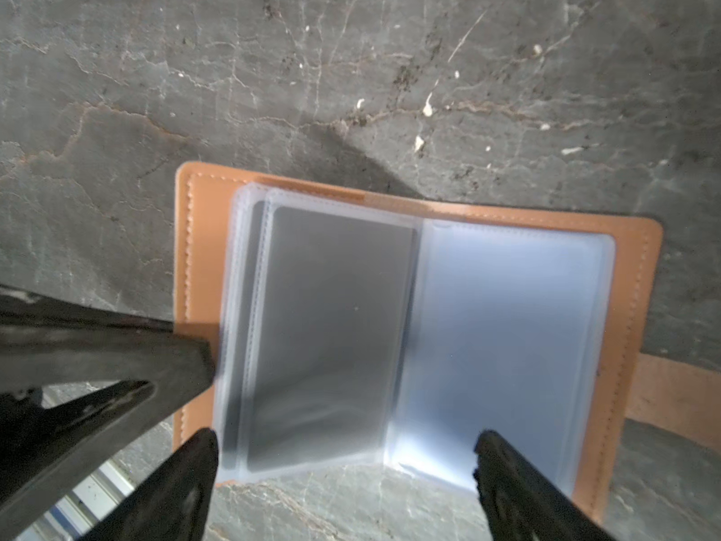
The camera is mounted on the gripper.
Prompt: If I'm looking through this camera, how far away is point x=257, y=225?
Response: 3.5 inches

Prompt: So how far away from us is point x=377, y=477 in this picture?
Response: 5.3 inches

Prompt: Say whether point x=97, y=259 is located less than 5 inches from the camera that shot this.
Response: no

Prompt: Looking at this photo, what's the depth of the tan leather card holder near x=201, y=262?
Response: 3.5 inches

